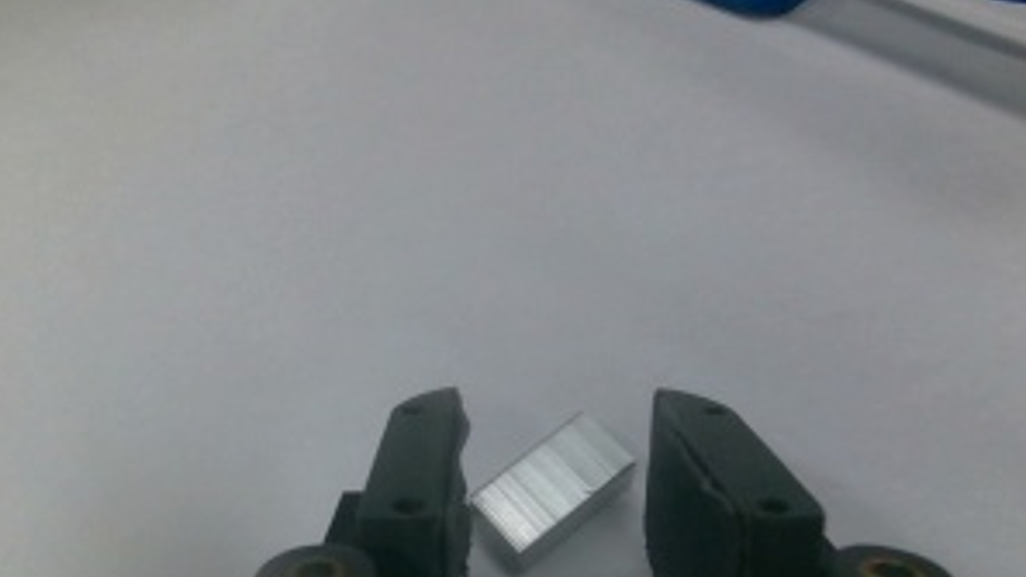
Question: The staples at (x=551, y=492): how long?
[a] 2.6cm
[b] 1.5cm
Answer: a

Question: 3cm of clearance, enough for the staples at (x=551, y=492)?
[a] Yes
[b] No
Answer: a

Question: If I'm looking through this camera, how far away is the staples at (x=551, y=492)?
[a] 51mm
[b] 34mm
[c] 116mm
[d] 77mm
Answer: c

